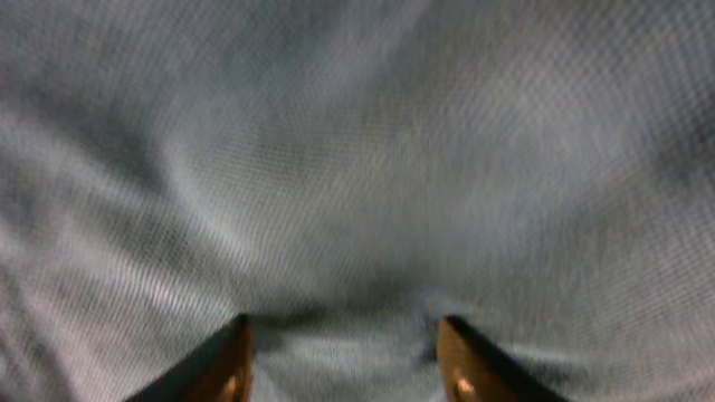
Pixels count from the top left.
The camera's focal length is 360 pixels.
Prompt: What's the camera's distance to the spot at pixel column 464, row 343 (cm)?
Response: 7.6 cm

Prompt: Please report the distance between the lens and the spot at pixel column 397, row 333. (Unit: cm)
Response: 9.6 cm

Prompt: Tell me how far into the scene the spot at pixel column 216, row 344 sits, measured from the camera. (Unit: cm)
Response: 7.3 cm

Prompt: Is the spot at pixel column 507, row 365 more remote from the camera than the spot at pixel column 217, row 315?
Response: No

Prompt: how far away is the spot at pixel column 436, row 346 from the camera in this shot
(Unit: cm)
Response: 9.6 cm

